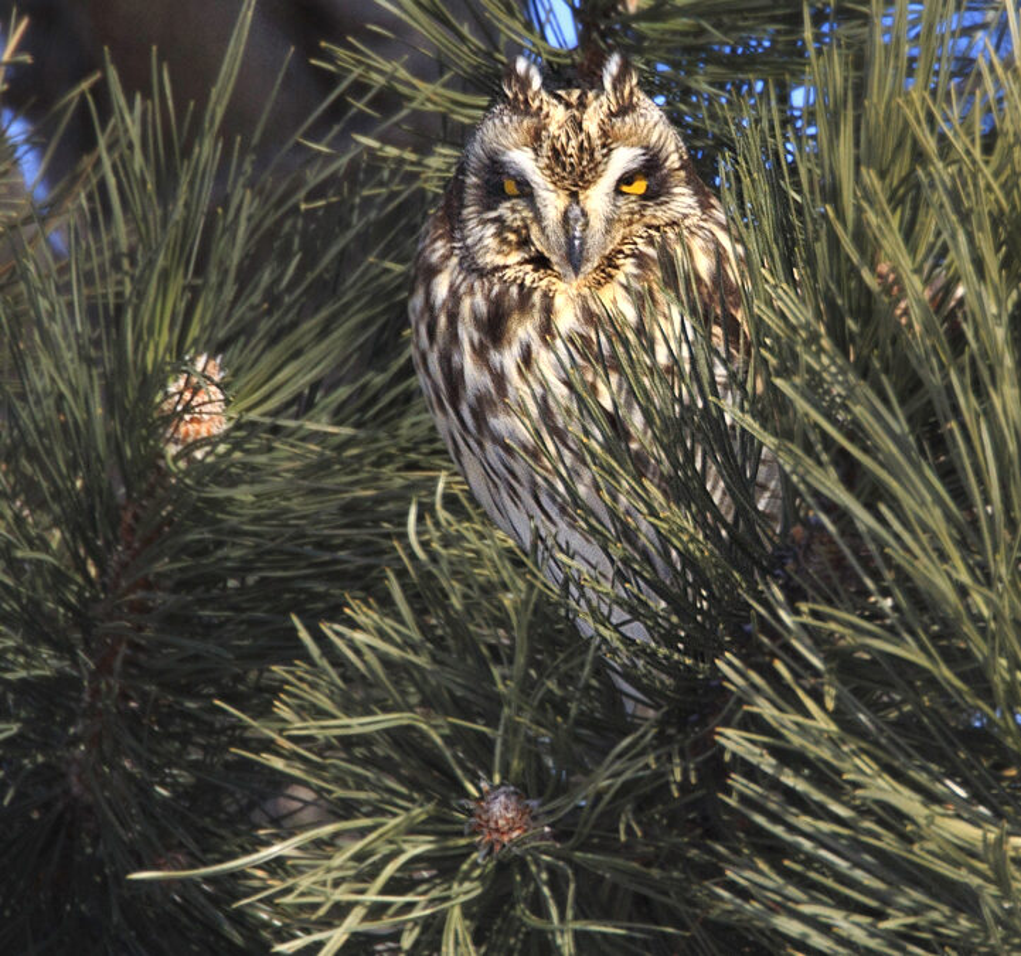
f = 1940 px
<question>Could you estimate how far the owl located at 554,300 is from the camera in cm? Just the number.</question>
<answer>90.6</answer>
<question>distance from camera to the small pine cone located at 196,407 in cm? Just the number.</question>
<answer>77.1</answer>
<question>What is the depth value of the surface at 470,57 in cm? Just the number.</question>
<answer>89.9</answer>
<question>camera to the surface at 718,621 longer than camera to the surface at 261,691?</question>
<answer>No</answer>
<question>If you measured straight from the small pine cone located at 196,407 to the owl located at 554,300 with a ruler, what would you get in cm? Just the number.</question>
<answer>20.6</answer>
<question>I want to know how far the surface at 261,691 is from the surface at 718,621. Measure in cm. Just the number.</question>
<answer>23.0</answer>
<question>Let me know the depth of the surface at 266,479. Measure in cm. Just the number.</question>
<answer>79.4</answer>
